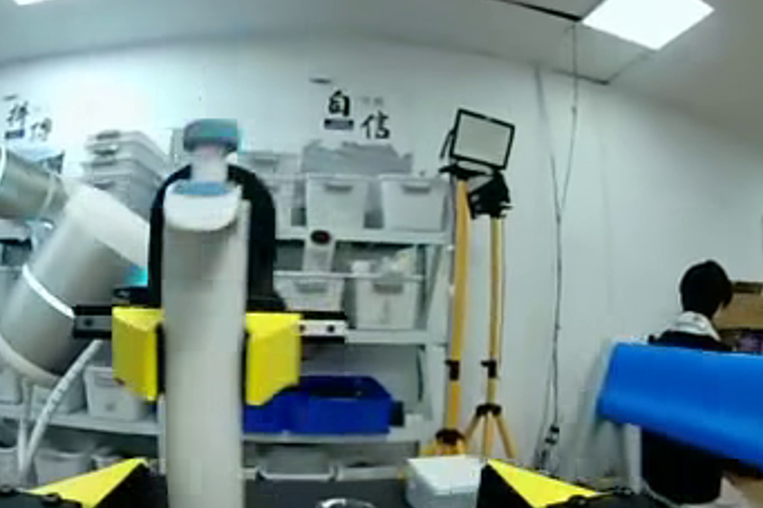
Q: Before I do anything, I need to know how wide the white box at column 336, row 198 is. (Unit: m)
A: Around 0.254 metres.
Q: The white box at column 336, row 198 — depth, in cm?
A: Around 195.0 centimetres.
